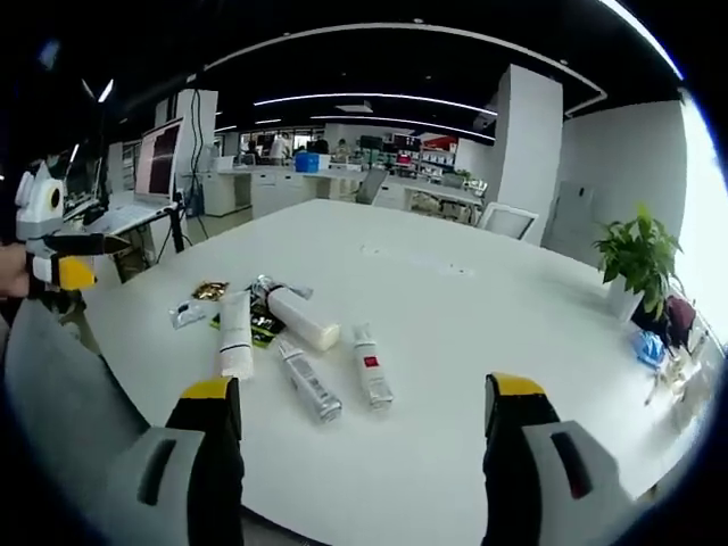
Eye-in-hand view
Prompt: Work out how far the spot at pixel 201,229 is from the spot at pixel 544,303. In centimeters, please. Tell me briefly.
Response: roughly 359cm

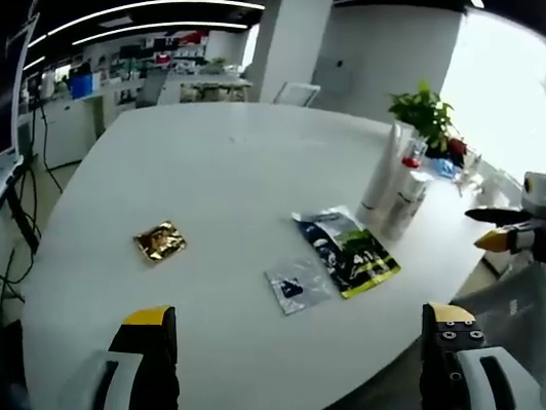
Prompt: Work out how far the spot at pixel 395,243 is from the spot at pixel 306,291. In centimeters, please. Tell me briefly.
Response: roughly 20cm

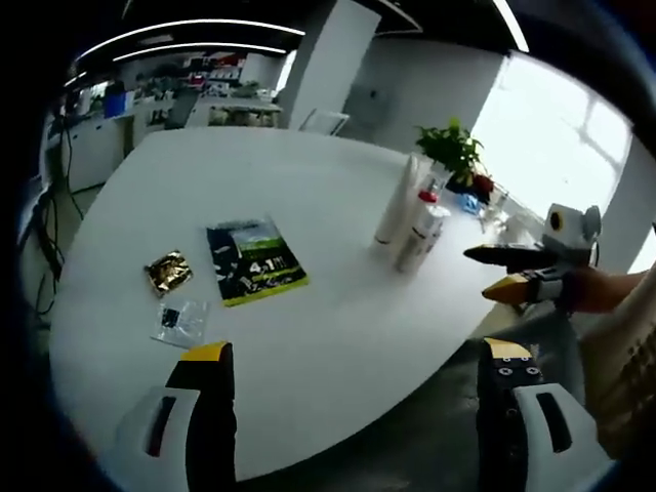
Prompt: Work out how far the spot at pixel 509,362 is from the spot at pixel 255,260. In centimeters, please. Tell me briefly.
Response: roughly 30cm

